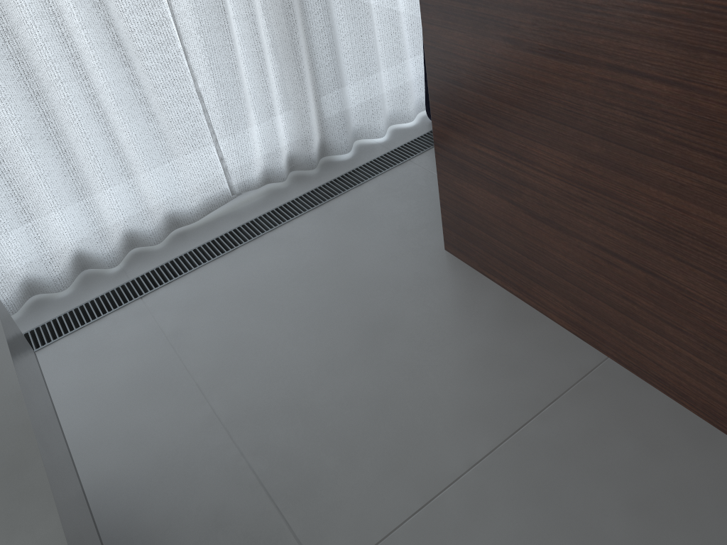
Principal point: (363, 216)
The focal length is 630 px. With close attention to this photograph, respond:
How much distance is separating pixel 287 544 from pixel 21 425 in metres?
0.58

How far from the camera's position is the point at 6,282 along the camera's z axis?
1.88 metres

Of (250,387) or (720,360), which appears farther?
(250,387)

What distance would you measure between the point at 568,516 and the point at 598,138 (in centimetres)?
72

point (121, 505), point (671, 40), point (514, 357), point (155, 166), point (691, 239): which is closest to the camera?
point (671, 40)

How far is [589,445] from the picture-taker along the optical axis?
4.24ft

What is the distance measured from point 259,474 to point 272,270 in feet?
2.29

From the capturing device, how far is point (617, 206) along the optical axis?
123cm

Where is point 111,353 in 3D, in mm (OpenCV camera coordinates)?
(-699, 380, 1737)

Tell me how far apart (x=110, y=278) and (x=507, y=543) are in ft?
4.74

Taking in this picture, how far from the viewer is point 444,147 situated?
164 cm

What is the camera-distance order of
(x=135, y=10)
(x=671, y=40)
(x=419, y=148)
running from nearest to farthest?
(x=671, y=40) < (x=135, y=10) < (x=419, y=148)

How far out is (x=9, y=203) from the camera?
1.80 meters

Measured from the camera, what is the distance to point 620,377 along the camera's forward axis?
1.42 metres

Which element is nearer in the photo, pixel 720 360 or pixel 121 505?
pixel 720 360

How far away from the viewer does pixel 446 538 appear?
118cm

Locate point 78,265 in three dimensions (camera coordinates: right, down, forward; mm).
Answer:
(-926, 158, 2038)

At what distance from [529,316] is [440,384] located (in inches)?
12.2

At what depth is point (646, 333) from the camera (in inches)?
52.2

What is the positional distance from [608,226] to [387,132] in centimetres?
138

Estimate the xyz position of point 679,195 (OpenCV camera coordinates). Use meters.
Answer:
(0.56, -0.04, 1.10)

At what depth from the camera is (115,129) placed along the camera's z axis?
190cm

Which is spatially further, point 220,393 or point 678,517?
point 220,393
